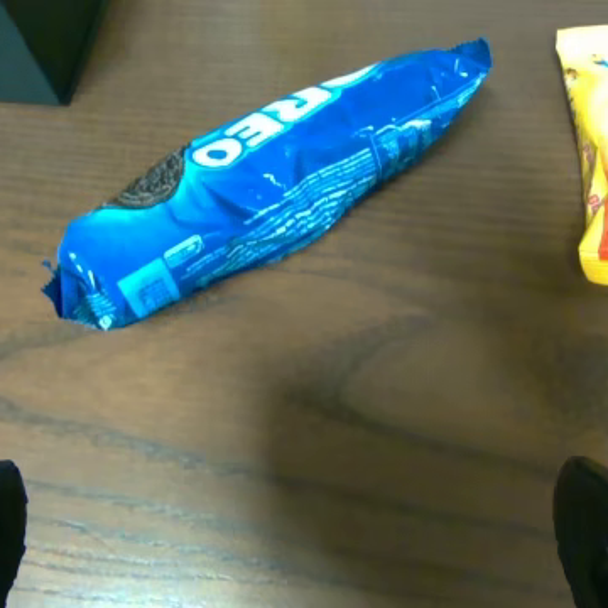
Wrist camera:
1. Give the vertical distance between the gripper's pointing direction and the blue Oreo pack @ 244,196 in the hand-mounted camera view. Reply in plain English.
Approximately 2.5 cm up.
2. The gripper needs to line up with the blue Oreo pack @ 244,196; what side-to-side move does that take? Reply in plain English.
Just about 1.4 cm to the left.
